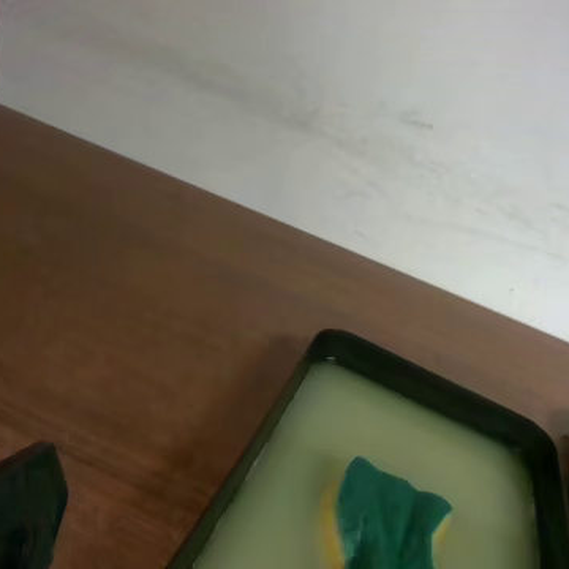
**Which direction, up or down in its own view, must the hand go to point right at the sponge located at (384, 519)?**
down

**Teleop check — nudging the hand 10 inches forward, would it still be short of the sponge located at (384, 519)?**
No.

**What direction, left or right, puts the gripper in line with the sponge located at (384, 519)?**
right

